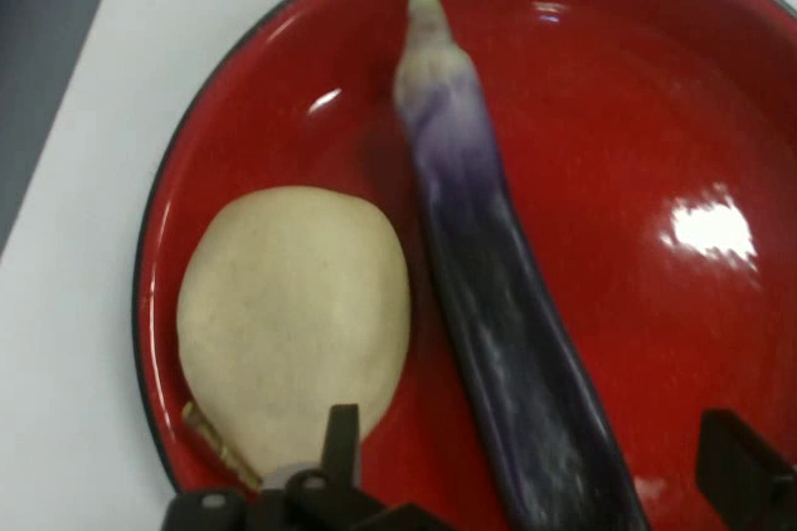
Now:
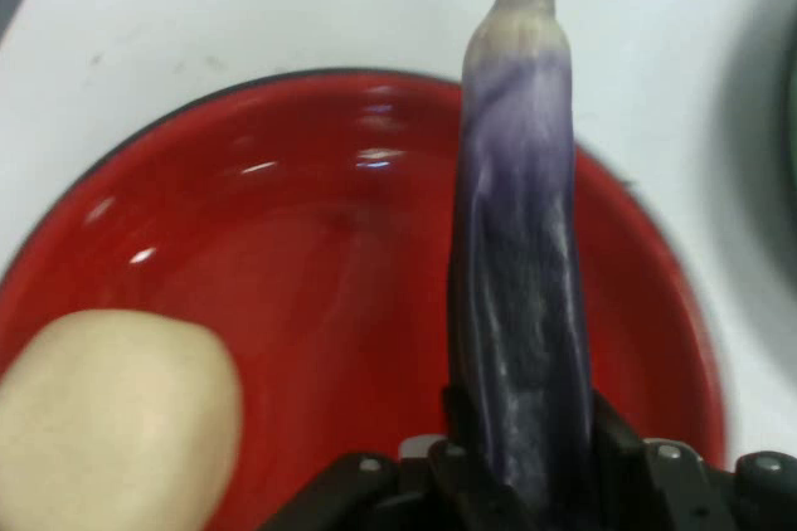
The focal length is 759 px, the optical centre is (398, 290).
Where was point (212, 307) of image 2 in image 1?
[363, 191]
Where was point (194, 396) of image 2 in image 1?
[372, 264]
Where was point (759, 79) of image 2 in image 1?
out of view
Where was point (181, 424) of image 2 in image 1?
[364, 290]
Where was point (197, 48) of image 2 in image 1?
out of view
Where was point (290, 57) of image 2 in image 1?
out of view
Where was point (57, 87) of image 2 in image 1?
out of view
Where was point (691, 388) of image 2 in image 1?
out of view
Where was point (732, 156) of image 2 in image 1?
out of view
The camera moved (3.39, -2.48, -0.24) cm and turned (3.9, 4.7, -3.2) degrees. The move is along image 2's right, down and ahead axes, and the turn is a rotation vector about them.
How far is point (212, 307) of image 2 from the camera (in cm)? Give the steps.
Same point in image 1: (363, 191)
Lens distortion: small
Without the rotation = (363, 191) rotated by (-3.9, -4.7, 3.2) degrees = (305, 239)
Disparity in x = 305 - 212 = 93 px
Pixels from centre = 305 - 398 = -93 px
Depth = (focal length * move right - pixels from centre * move ahead) / disparity = (759 * 3.39 - (-93) * (-0.24)) / 93 = (2573.01 - 22.32) / 93 = 2550.69 / 93 = 27.4 cm
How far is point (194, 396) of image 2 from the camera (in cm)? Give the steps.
Same point in image 1: (372, 264)
Lens distortion: small
Without the rotation = (372, 264) rotated by (-3.9, -4.7, 3.2) degrees = (309, 313)
Disparity in x = 309 - 194 = 115 px
Pixels from centre = 309 - 398 = -89 px
Depth = (focal length * move right - pixels from centre * move ahead) / disparity = (759 * 3.39 - (-89) * (-0.24)) / 115 = (2573.01 - 21.36) / 115 = 2551.65 / 115 = 22.2 cm
